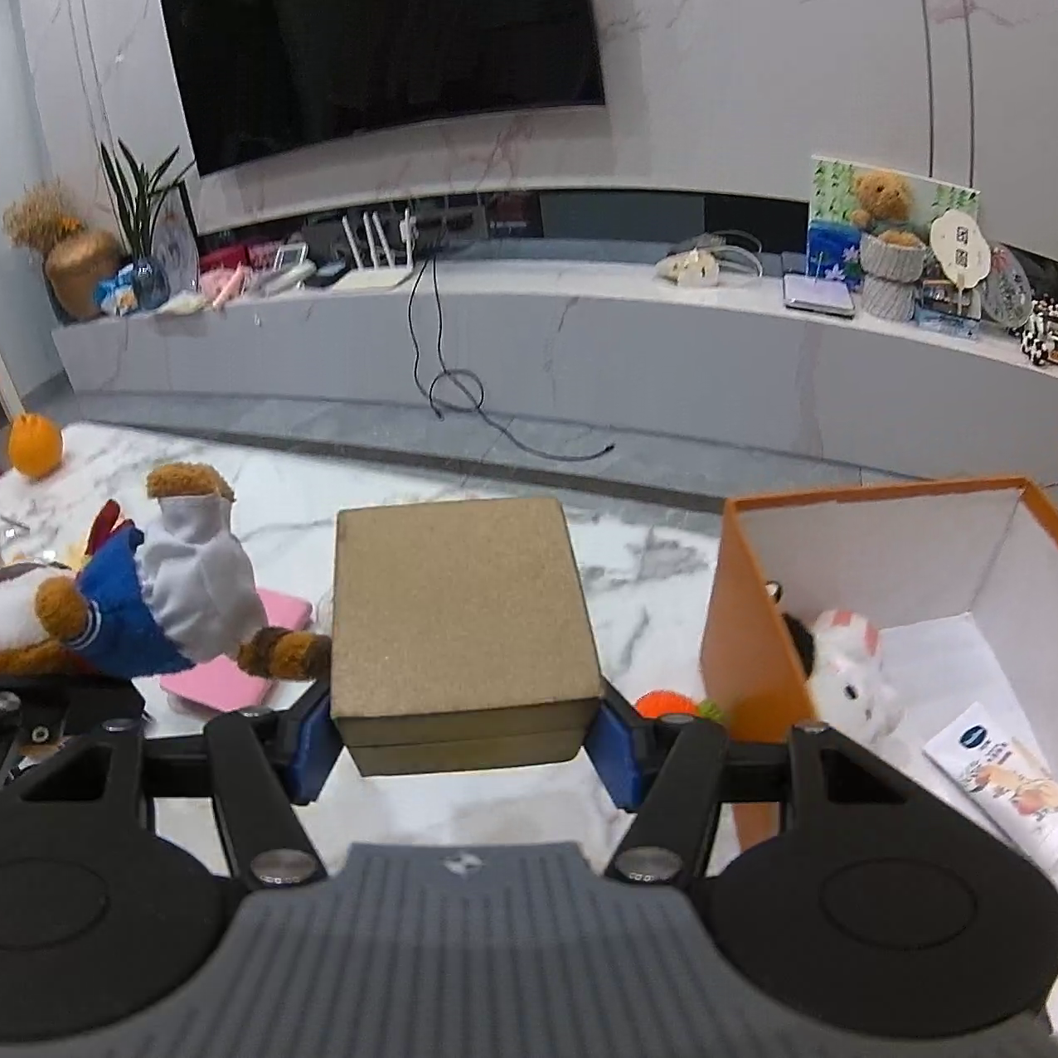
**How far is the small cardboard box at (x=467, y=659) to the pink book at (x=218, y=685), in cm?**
approximately 29.5 cm

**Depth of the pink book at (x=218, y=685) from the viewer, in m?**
approximately 0.359 m

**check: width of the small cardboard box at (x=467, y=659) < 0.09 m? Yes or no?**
yes

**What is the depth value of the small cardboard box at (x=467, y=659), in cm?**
approximately 11.8 cm

